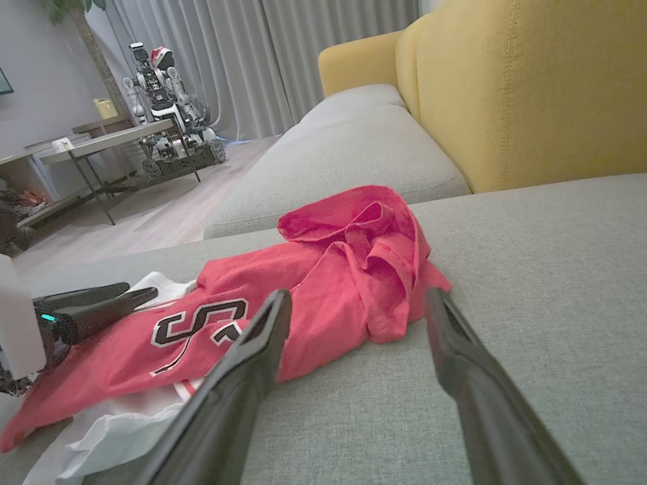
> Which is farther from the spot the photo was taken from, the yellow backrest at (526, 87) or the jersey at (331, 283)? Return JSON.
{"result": "yellow backrest"}
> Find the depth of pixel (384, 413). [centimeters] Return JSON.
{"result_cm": 18.4}
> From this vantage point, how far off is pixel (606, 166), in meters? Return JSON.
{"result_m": 0.493}
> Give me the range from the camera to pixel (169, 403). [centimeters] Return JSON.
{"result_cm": 19.5}
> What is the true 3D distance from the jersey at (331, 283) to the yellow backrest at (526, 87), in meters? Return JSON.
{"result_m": 0.441}
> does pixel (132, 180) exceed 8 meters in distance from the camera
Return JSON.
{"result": false}
